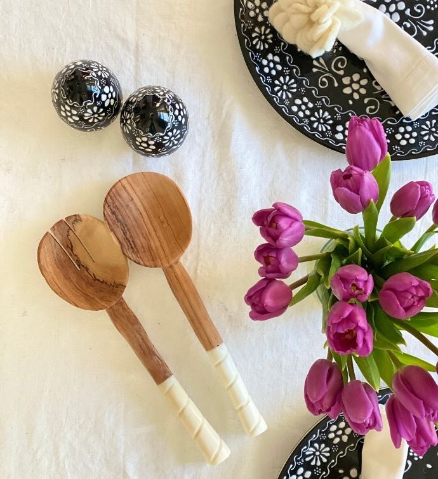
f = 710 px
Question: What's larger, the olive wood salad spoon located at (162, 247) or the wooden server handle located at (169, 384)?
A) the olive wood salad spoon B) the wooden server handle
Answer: A)

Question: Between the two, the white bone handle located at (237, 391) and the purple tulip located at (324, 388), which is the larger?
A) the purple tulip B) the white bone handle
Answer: B)

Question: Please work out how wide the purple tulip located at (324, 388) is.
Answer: 2.9 centimeters

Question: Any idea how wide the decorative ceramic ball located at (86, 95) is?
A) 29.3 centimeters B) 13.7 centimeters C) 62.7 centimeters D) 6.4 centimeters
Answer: D)

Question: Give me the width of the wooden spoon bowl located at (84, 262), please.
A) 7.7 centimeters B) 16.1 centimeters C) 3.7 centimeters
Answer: A)

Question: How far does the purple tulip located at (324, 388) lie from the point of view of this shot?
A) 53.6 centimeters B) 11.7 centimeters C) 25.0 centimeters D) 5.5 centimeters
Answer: A)

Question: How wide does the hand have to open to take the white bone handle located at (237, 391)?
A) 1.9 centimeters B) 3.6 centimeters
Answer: A)

